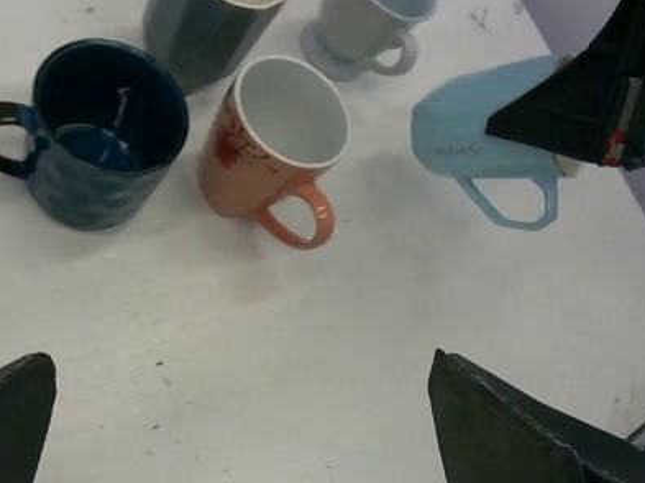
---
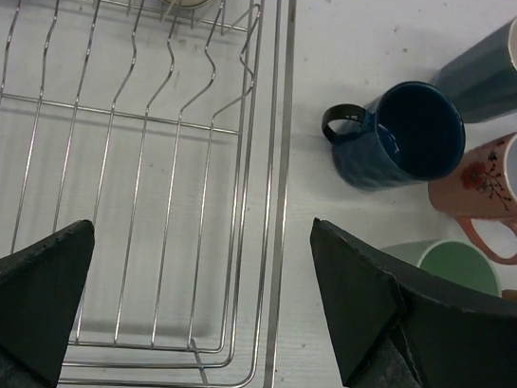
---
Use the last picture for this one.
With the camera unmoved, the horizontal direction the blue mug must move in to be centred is left.
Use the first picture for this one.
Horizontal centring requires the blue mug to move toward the right.
